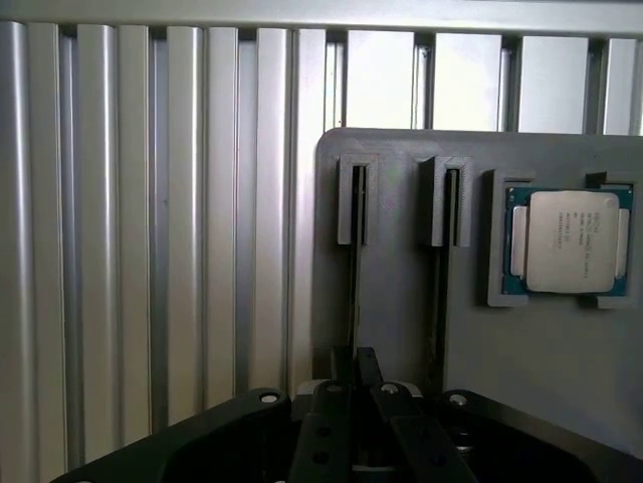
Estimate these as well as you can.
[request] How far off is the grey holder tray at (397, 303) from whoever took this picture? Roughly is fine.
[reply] 0.18 metres.
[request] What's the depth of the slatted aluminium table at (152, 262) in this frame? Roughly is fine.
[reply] 0.18 metres.
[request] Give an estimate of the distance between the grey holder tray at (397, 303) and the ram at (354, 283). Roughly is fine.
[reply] 0.02 metres.
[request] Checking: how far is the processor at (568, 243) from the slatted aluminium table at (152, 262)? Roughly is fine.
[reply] 0.18 metres.
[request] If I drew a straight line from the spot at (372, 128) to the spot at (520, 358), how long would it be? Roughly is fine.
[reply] 0.12 metres.
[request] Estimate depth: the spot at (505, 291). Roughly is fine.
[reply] 0.17 metres.
